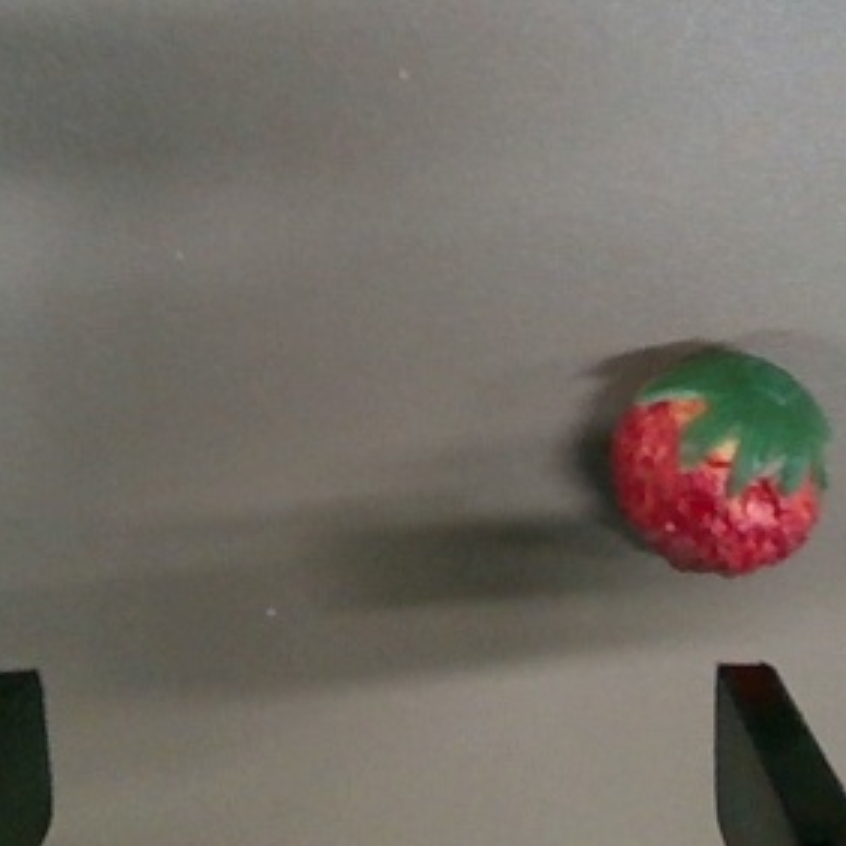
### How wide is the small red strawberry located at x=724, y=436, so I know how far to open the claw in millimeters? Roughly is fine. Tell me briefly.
30 mm

